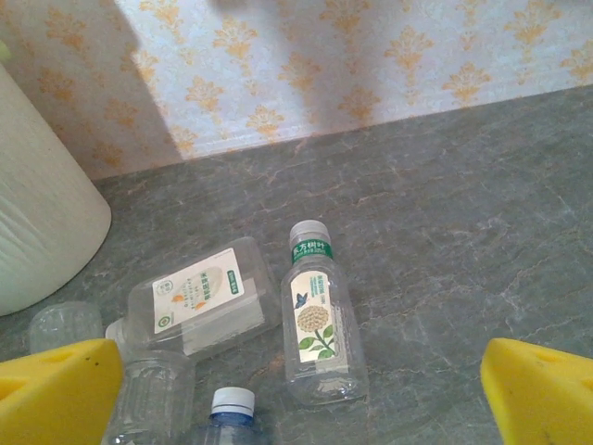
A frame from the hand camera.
Size comparison between the bottle near (324, 357) and the white cap near (232, 399), please. Which is bigger?
Options: the bottle | the white cap
Answer: the bottle
will need to grip the bottle near (324, 357), how wide is it
Options: 54 millimetres | 27 millimetres | 13 millimetres | 112 millimetres
Answer: 54 millimetres
